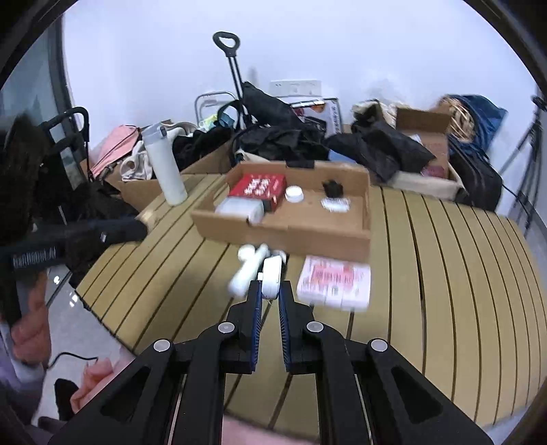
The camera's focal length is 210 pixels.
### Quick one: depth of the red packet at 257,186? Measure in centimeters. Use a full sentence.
The distance from the camera to the red packet at 257,186 is 46.9 cm.

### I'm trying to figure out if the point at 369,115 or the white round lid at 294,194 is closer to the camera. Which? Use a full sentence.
In this photo, of the point at 369,115 and the white round lid at 294,194, the one closer to the camera is the white round lid at 294,194.

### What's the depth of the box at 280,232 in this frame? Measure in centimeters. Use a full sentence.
In this image, the depth of the box at 280,232 is roughly 32.2 cm.

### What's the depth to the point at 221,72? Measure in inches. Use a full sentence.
The camera is separated from the point at 221,72 by 33.7 in.

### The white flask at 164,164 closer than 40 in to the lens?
Yes.

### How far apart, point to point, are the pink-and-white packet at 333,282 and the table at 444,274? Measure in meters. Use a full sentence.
A straight line from the pink-and-white packet at 333,282 to the table at 444,274 would be 0.216 m long.

